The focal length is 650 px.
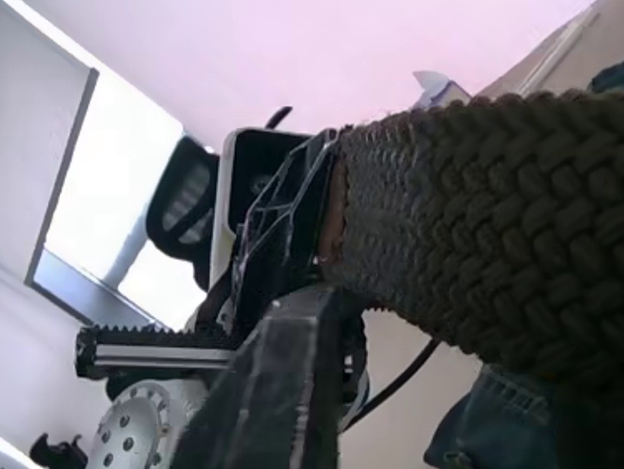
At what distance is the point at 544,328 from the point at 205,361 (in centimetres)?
14.7

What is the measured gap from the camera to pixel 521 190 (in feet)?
0.213

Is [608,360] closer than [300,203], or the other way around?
[608,360]

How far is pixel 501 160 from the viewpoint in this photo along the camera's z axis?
67 millimetres

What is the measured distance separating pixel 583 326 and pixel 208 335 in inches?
6.04

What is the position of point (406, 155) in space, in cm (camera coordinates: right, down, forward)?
(1.2, -1.0, 8.3)

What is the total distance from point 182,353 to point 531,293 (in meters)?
0.148

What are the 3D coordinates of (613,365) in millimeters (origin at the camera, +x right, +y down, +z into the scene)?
(28, 12, 59)

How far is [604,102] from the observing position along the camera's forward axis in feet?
0.200

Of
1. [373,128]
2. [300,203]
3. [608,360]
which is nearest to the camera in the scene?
[608,360]

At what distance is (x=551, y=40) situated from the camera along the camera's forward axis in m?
0.757

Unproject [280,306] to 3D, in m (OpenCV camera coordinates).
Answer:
(-0.004, 0.009, 0.085)

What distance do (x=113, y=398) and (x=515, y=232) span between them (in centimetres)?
26.9

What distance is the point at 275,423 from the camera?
0.065m

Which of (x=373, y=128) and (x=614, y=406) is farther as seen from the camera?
(x=373, y=128)

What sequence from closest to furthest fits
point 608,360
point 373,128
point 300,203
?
1. point 608,360
2. point 373,128
3. point 300,203

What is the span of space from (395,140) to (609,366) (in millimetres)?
42

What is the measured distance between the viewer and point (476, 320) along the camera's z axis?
2.75 inches

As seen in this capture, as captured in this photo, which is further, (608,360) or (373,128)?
(373,128)

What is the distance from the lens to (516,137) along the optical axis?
6.6 centimetres

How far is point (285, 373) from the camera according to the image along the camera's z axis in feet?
0.231

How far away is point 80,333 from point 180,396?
3.60 inches

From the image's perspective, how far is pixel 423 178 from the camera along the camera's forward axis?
7.9cm
